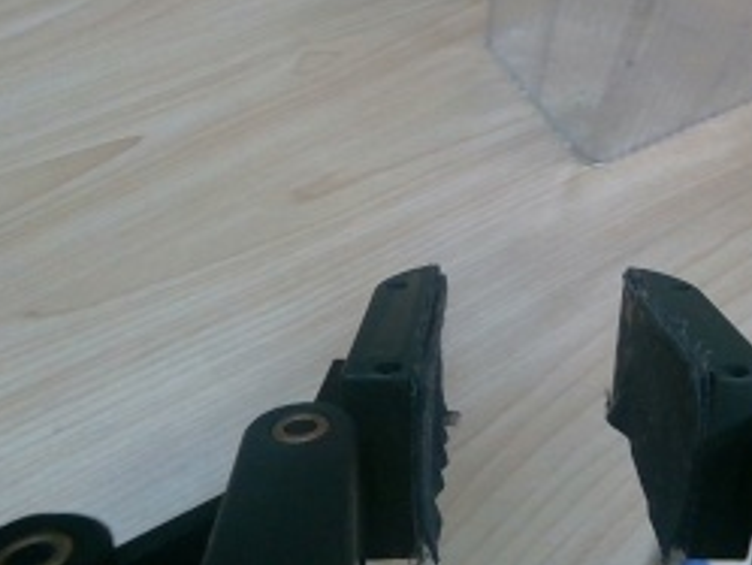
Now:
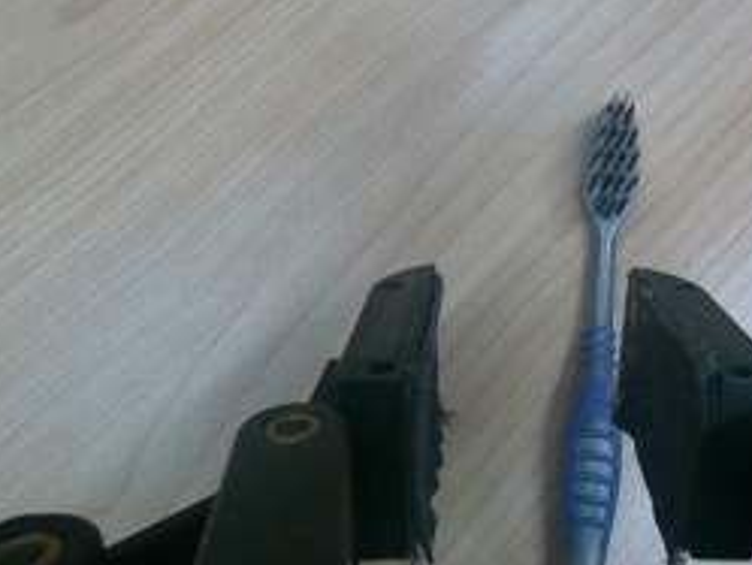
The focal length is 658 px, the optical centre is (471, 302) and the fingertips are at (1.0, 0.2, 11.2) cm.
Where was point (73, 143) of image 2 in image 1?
[284, 287]
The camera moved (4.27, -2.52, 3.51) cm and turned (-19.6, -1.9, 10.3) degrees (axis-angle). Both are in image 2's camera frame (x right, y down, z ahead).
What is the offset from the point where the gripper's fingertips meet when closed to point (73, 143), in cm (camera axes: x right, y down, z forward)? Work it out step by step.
In image 1: (284, 287)
Lens distortion: small
With the camera's turn undone = (284, 287) rotated by (19.6, 1.9, -10.3) degrees = (276, 88)
Parallax in x = 276 - 73 = 203 px
Pixels from centre = 276 - 471 = -195 px
Depth = (focal length * move right - pixels from centre * move ahead) / parallax = (658 * 4.27 - (-195) * 3.51) / 203 = (2809.66 - (-684.45)) / 203 = 3494.11 / 203 = 17.2 cm
Right of the camera = (x - centre x) * depth / focal length = (73 - 471) * 17.2 / 658 = -10.4 cm
Down from the camera = (y - centre y) * depth / focal length = (143 - 302) * 17.2 / 658 = -4.2 cm
Offset = (right, down, depth) - fingertips = (-10.4, -4.2, 17.2) - (1.0, 0.2, 11.2) = (-11.4, -4.4, 6.0) cm
Is that point where the fingertips would close? no
